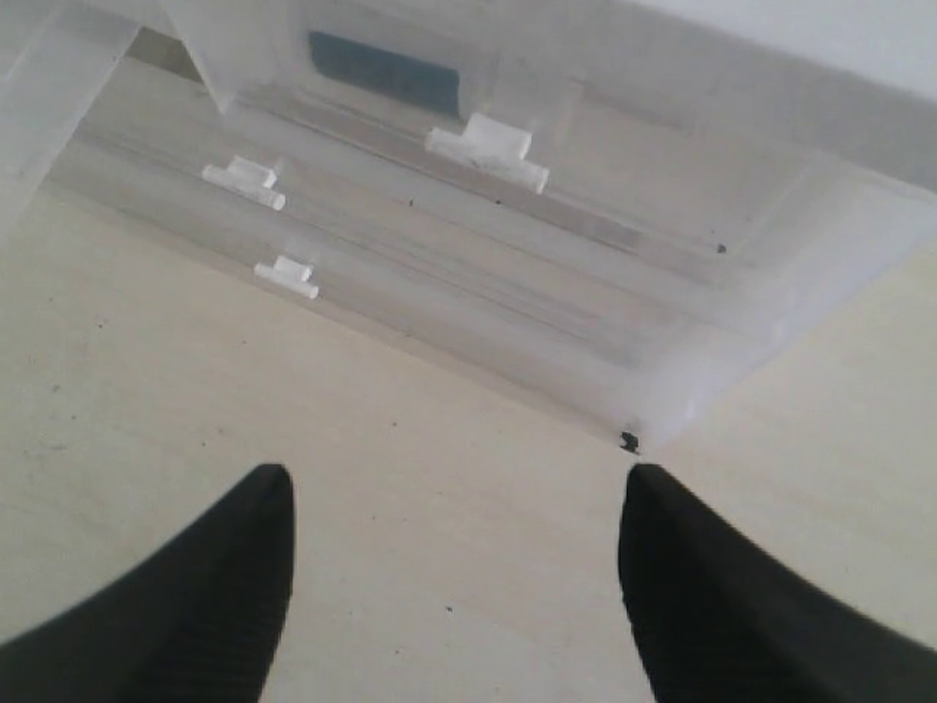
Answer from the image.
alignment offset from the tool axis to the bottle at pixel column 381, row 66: 0.7 inches to the left and 2.7 inches up
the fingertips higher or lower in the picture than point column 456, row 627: higher
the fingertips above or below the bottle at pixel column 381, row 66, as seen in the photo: below
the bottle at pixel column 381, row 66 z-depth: 6.7 inches
